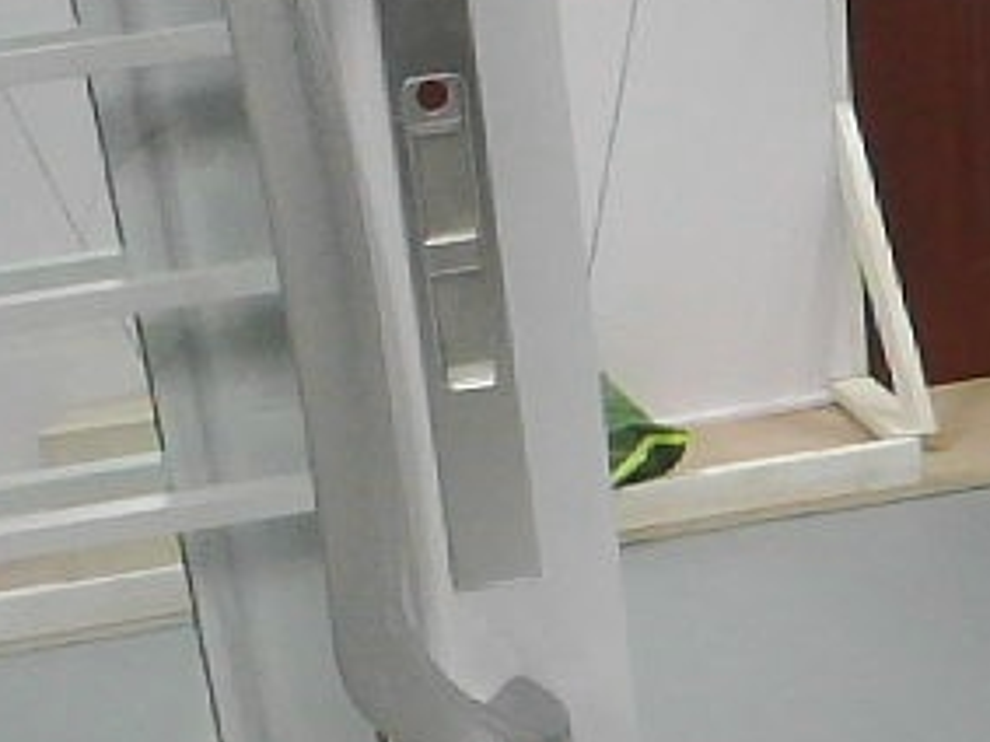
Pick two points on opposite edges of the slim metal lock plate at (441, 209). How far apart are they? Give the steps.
True size ≈ 2.5 cm
Endpoints: (402, 215), (492, 203)
Size in pixels = √((492 - 402)² + (215 - 203)²) = 91 px
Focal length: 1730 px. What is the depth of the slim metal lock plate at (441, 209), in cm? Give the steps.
Depth = focal length · true size / size in pixels = 1730 · 2.5 / 91 = 47.5 cm
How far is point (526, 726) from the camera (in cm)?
52.4
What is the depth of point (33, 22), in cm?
49.3
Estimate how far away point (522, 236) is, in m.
0.479
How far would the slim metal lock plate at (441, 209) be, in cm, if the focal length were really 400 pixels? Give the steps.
Depth = focal length · true size / size in pixels = 400 · 2.5 / 91 = 11.0 cm
